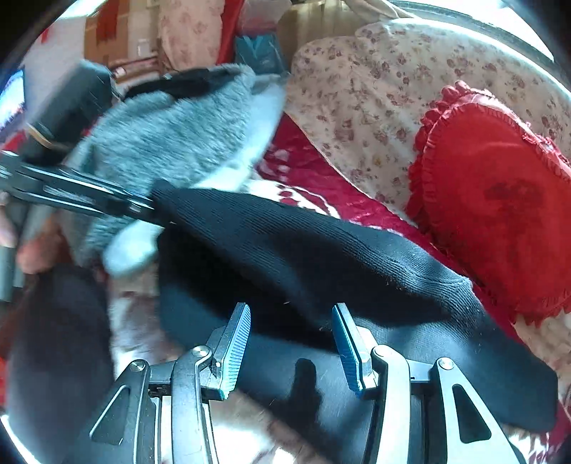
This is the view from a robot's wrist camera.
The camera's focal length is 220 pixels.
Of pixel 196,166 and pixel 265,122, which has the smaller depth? Pixel 196,166.
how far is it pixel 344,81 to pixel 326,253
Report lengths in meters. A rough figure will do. 0.58 m.
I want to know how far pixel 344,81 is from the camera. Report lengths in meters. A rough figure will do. 0.45 m.
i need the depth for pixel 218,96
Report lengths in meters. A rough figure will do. 0.30 m.
